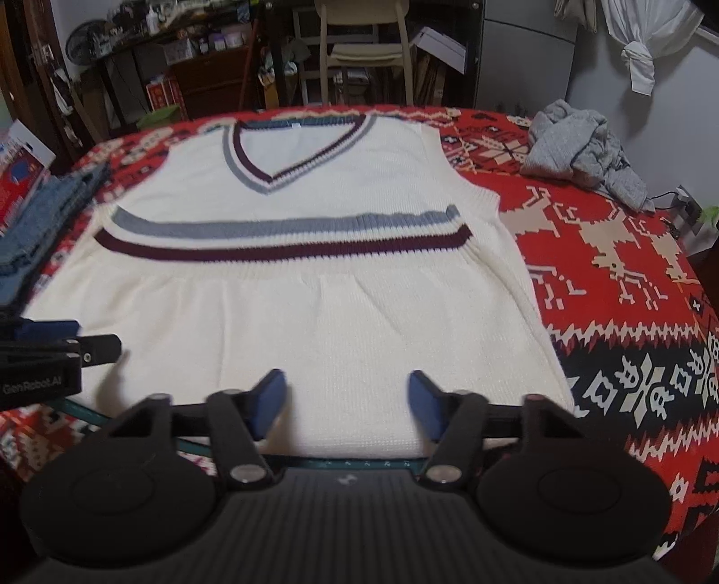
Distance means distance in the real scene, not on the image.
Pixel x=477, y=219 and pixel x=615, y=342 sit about 0.147 m from each other.
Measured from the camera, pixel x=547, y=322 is 0.202 m away.
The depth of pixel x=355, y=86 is 1.453 m.
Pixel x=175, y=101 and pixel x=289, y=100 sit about 0.771 m from each other.
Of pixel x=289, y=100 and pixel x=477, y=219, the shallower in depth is pixel x=477, y=219.
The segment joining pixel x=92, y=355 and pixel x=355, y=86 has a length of 1.716 m.
